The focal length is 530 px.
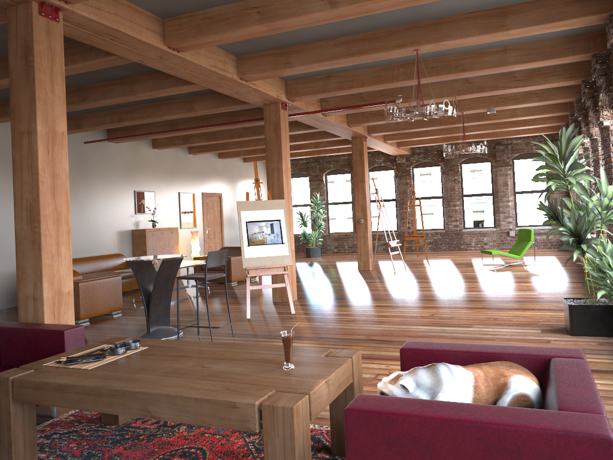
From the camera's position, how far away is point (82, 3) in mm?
4443

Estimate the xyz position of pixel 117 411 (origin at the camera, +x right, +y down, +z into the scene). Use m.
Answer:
(-0.87, 0.95, 2.44)

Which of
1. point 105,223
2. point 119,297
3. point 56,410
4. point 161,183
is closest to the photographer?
point 56,410

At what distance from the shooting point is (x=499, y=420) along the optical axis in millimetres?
1740

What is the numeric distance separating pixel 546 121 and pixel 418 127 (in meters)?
2.99

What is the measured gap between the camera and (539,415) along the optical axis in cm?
176

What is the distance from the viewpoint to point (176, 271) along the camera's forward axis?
20.6 ft

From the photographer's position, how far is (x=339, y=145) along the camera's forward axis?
14.0 m

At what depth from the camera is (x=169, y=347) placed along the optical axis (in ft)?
10.5

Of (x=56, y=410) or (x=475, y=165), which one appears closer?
(x=56, y=410)

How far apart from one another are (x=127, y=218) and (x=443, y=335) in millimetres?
8416

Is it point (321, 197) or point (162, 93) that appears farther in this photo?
point (321, 197)

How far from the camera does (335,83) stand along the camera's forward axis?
25.6 ft

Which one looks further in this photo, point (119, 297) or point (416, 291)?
point (416, 291)

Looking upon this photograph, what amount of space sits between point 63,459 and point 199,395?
4.10 feet

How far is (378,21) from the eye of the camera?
5.79m

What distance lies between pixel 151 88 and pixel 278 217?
2.49 meters

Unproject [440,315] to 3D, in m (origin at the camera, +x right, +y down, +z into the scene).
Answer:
(1.66, 1.36, 6.56)

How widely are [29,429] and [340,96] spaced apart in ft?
24.7

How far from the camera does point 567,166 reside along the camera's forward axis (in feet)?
17.4

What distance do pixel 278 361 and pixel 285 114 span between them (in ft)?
19.7

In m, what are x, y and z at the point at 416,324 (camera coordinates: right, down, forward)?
(1.26, 1.37, 6.08)

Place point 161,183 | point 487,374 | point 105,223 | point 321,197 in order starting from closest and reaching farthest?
point 487,374 < point 105,223 < point 161,183 < point 321,197
